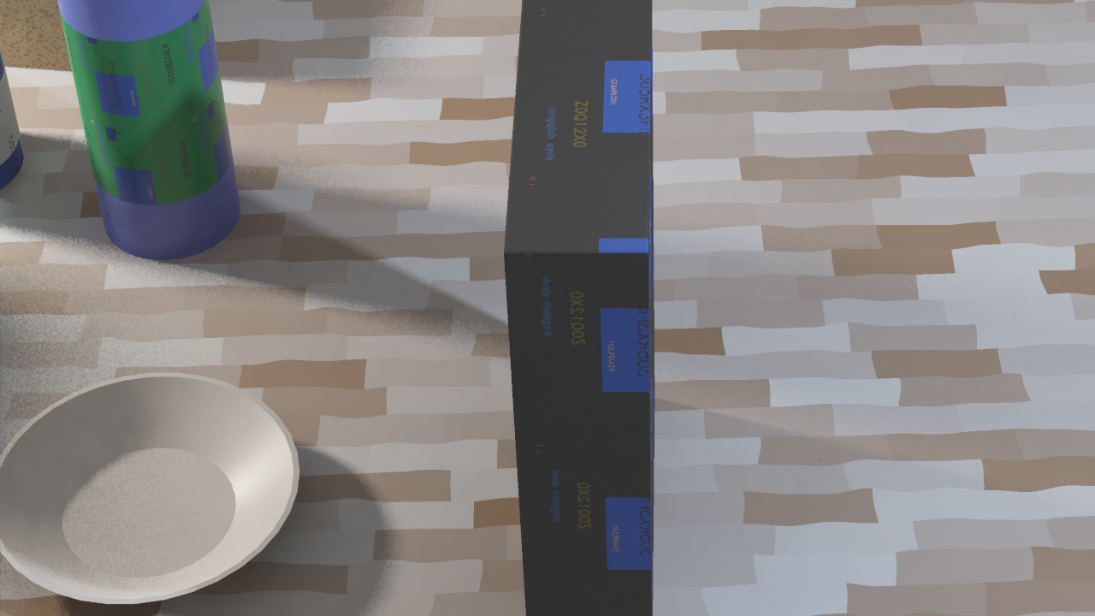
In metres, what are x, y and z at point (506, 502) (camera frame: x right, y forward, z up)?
(-0.020, 1.261, -0.096)

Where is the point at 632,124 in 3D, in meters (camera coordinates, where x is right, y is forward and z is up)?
(0.034, 1.038, 0.074)

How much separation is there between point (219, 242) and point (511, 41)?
0.23 meters

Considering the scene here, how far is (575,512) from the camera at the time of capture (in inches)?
42.84

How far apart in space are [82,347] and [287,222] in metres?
0.14

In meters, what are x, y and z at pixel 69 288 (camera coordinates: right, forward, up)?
(-0.258, 1.384, 0.010)

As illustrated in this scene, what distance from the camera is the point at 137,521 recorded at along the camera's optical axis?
4.118 feet

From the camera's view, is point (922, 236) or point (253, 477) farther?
point (922, 236)

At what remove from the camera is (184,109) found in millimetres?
1335

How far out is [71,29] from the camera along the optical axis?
4.284ft

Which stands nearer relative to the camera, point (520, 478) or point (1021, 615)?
point (520, 478)

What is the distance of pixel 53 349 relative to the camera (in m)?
1.35

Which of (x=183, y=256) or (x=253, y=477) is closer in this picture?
(x=253, y=477)

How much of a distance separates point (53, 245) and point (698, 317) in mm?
358

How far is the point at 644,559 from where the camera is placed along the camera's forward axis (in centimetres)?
110.7

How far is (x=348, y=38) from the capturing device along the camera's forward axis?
1535 millimetres

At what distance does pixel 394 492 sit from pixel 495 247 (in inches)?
7.25

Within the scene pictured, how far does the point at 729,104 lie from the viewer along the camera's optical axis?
58.20 inches

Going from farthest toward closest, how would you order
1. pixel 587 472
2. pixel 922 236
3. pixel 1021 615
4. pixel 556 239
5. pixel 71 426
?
pixel 922 236, pixel 71 426, pixel 1021 615, pixel 587 472, pixel 556 239

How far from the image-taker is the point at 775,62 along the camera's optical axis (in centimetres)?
150.5

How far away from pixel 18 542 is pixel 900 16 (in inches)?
24.61

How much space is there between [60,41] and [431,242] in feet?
0.90

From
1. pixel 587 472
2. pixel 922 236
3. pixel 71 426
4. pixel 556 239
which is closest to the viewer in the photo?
pixel 556 239
